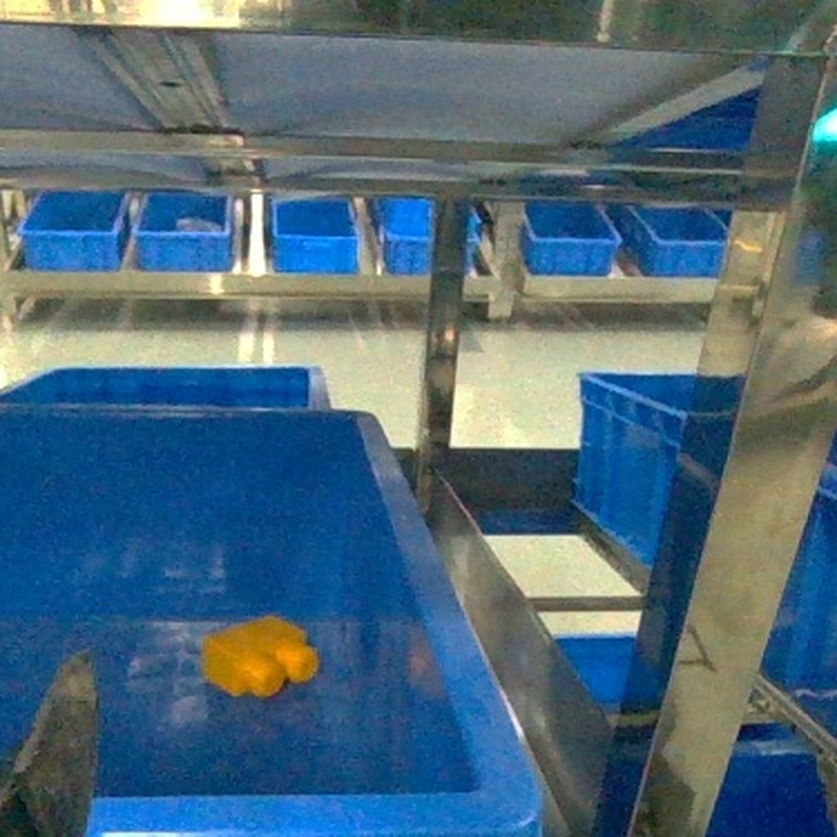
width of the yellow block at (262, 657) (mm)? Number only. 75
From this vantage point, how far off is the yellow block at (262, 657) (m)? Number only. 0.607
